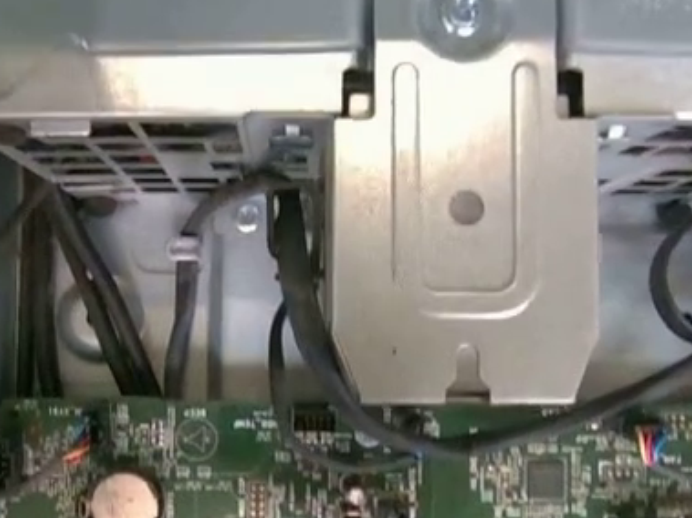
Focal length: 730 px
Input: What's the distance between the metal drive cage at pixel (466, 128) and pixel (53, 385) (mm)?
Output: I'd say 152 mm.
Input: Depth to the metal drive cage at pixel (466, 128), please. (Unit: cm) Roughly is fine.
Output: Its depth is about 14 cm.
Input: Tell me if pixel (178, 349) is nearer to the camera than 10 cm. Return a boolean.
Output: False
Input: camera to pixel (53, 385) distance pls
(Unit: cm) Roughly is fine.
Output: 22 cm.
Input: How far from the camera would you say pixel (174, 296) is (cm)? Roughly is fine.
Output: It's 23 cm away.
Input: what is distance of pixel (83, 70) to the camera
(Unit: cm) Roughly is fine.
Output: 13 cm.
